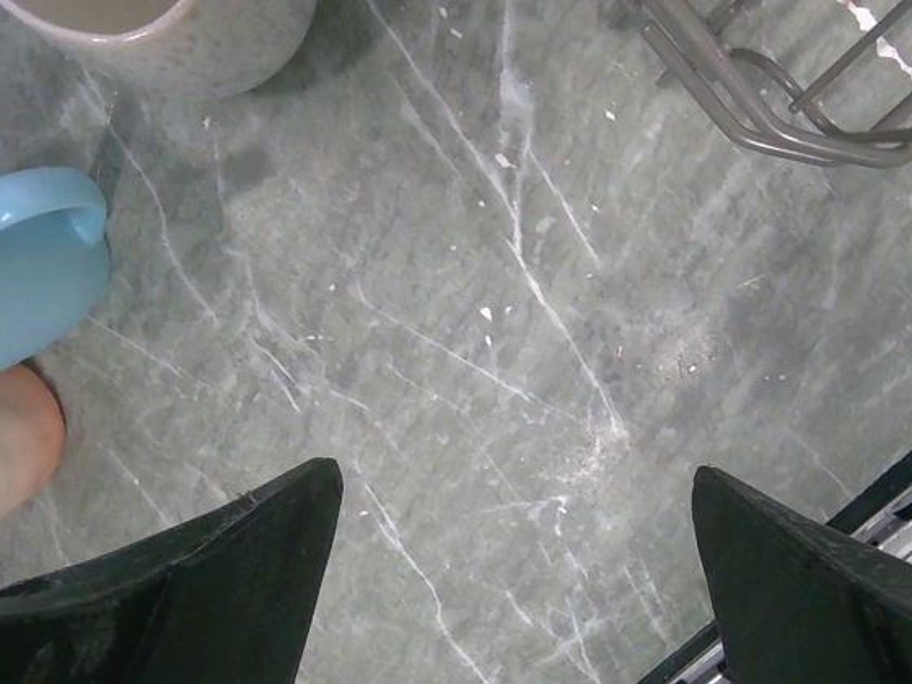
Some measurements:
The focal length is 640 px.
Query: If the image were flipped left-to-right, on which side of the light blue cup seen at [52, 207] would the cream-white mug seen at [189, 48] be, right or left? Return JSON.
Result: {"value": "left"}
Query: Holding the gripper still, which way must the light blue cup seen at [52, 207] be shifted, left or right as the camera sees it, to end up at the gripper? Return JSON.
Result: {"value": "right"}
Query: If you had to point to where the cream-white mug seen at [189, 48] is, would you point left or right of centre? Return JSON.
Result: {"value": "left"}
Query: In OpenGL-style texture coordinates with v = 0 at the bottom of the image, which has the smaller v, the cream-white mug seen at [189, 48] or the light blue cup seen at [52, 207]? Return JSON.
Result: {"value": "the light blue cup"}
